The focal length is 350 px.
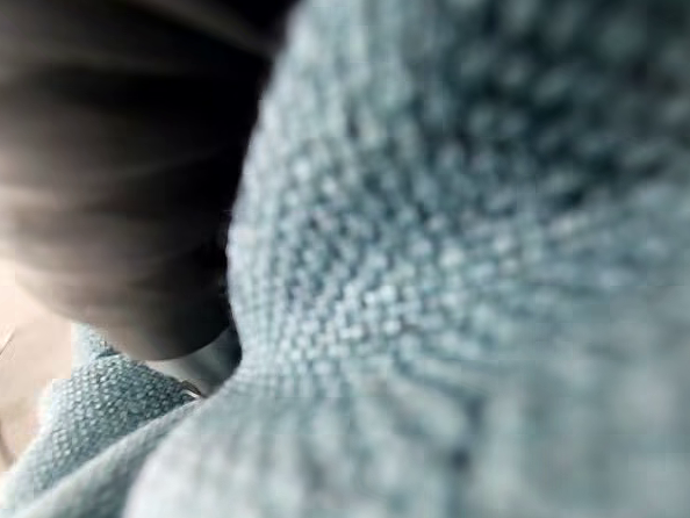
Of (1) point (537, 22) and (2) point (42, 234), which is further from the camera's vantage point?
(2) point (42, 234)

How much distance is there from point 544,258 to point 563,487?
0.027 metres

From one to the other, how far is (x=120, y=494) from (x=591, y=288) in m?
0.084

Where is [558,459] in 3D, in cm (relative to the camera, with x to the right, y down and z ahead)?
(2.3, 2.2, 3.7)

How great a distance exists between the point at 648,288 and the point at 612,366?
0.010 metres

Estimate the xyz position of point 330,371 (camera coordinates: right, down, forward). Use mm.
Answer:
(-2, 19, 60)

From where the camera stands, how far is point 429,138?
46 millimetres

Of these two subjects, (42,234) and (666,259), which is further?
(42,234)

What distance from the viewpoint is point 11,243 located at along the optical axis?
0.062m

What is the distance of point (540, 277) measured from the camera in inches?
1.89

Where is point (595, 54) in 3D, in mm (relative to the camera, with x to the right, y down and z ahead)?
(27, -22, 40)

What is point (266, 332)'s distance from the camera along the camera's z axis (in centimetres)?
6.7

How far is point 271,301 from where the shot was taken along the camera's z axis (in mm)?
64

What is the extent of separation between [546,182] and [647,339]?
0.022 metres

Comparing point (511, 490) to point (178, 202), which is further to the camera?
point (178, 202)

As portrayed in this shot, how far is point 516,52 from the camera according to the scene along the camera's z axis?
0.041m

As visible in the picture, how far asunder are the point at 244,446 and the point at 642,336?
5.5cm

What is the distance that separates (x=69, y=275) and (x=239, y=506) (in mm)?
55

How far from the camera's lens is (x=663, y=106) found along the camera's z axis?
0.040m

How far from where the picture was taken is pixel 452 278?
5.2 centimetres

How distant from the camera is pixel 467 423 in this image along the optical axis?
0.042 metres
